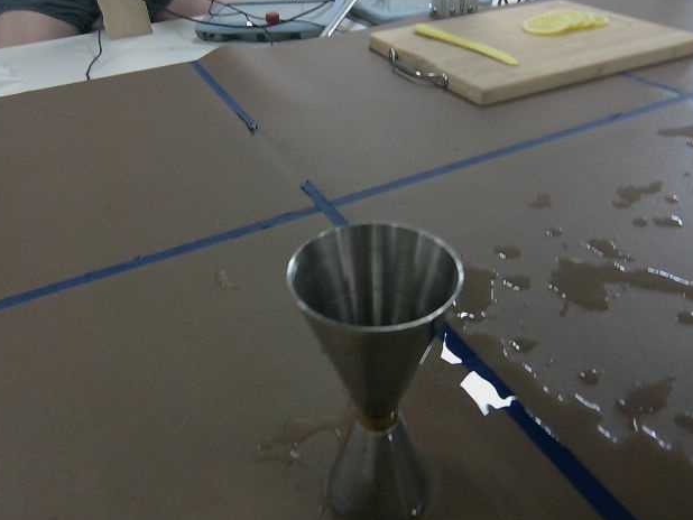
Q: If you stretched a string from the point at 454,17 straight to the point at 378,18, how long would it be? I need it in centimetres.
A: Around 43.6cm.
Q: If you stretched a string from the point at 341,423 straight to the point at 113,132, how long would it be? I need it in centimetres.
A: Around 39.6cm.
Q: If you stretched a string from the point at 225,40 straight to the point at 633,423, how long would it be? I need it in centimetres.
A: Around 106.6cm.
